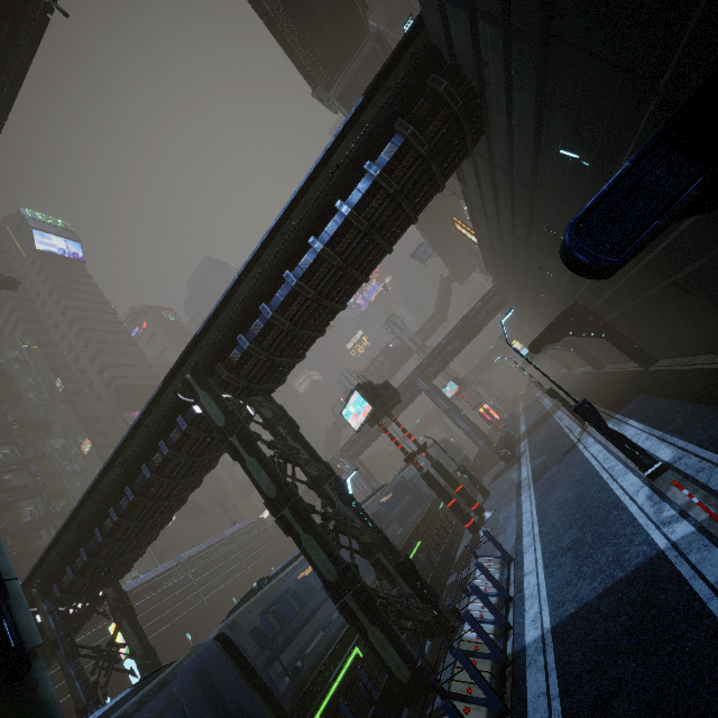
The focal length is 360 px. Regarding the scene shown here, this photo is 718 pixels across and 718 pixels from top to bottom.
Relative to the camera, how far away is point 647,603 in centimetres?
620

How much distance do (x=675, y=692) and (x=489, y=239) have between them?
71.9 ft

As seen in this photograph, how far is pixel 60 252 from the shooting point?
239 ft

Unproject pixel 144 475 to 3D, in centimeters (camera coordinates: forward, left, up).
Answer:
(1382, 827, -447)

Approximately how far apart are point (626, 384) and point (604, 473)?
9.82m

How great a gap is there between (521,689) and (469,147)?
1372 cm

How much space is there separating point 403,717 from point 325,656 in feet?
8.98

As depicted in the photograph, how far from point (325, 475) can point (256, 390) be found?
4.10 meters

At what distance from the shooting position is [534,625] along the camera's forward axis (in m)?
8.20

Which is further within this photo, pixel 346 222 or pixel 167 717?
pixel 167 717

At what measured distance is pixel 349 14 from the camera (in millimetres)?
22141

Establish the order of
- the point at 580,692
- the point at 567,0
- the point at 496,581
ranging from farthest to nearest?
the point at 496,581 > the point at 567,0 > the point at 580,692

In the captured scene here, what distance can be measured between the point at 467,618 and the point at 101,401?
2654 inches

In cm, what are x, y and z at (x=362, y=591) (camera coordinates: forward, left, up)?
(995, -11, -645)

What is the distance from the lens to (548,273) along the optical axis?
2025cm

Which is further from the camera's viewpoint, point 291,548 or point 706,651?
point 291,548

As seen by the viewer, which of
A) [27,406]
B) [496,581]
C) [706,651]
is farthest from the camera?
[27,406]

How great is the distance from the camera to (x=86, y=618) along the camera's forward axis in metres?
18.6

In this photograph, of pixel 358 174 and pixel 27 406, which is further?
pixel 27 406

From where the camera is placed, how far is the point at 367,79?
2598 centimetres

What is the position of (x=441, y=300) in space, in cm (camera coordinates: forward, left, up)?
(6431, -1477, 1055)

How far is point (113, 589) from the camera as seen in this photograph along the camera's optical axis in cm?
1816

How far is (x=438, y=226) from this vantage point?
4431cm
